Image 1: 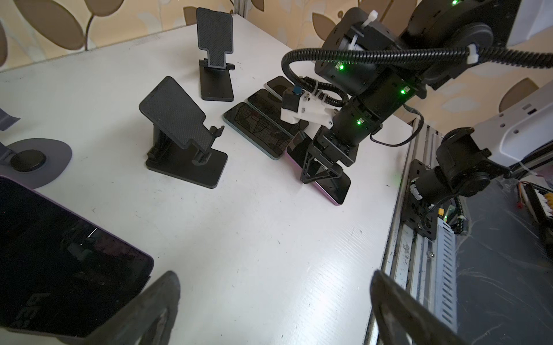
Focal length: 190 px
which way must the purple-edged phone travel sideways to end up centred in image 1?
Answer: right
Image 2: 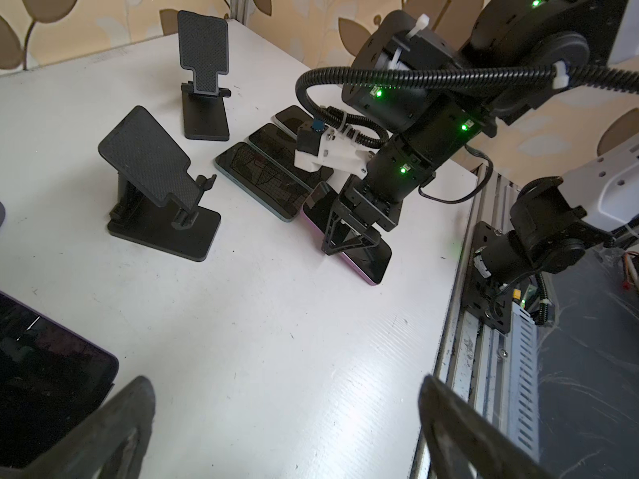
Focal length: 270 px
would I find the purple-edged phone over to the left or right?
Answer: left
